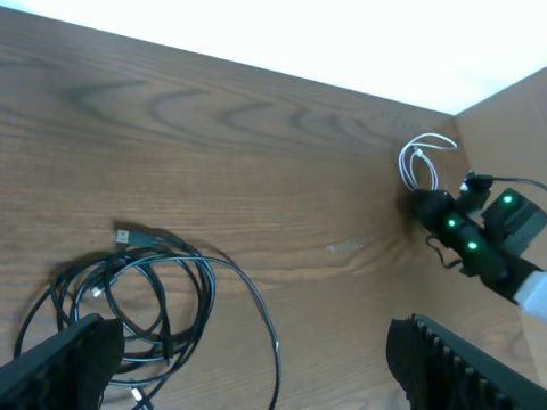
**Question:** Order the spot at (445, 99) and the spot at (384, 363) by distance to the camera: which is closest?
A) the spot at (384, 363) B) the spot at (445, 99)
**Answer:** A

**Question:** Checking: how far is the spot at (80, 199) from my camera right now?
A) 38.8 cm B) 75.7 cm
**Answer:** A

**Question:** How far into the scene is the spot at (234, 280), counting from the camera?
A) 66.6 cm B) 46.6 cm C) 32.7 cm
**Answer:** B

**Question:** Range to the spot at (525, 149)?
A) 169.8 cm B) 83.6 cm
**Answer:** B

**Question:** depth of the spot at (217, 136)
A) 51.8 cm B) 83.7 cm
**Answer:** A

**Question:** Estimate how far from the lens the spot at (226, 363) is.
A) 42.8 cm B) 20.8 cm
**Answer:** A

